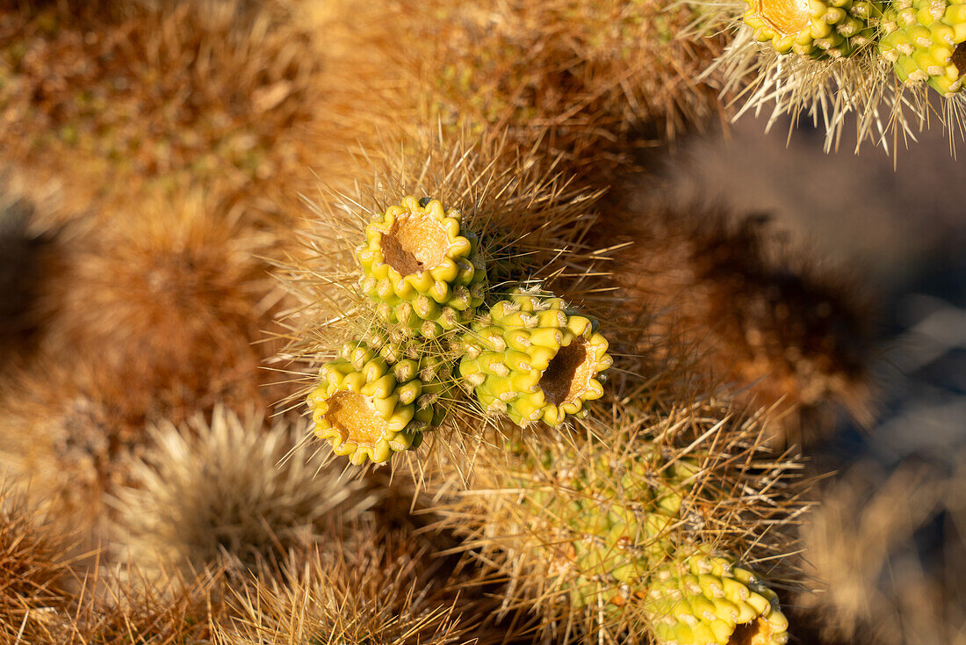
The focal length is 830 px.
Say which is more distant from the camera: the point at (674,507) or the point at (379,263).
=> My answer is the point at (674,507).
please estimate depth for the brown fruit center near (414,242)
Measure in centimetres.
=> Maybe 16.7 centimetres.
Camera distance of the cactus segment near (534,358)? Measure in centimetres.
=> Somewhere near 15.9 centimetres.
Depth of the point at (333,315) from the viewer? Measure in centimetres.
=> Roughly 18.9 centimetres from the viewpoint.
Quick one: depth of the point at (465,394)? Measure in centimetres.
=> Looks like 17.4 centimetres.
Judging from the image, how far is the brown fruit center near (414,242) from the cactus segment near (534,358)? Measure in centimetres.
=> It comes to 3.4 centimetres.
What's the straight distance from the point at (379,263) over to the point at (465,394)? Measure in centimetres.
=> About 3.4 centimetres.
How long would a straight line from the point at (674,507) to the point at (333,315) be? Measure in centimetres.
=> I get 9.5 centimetres.
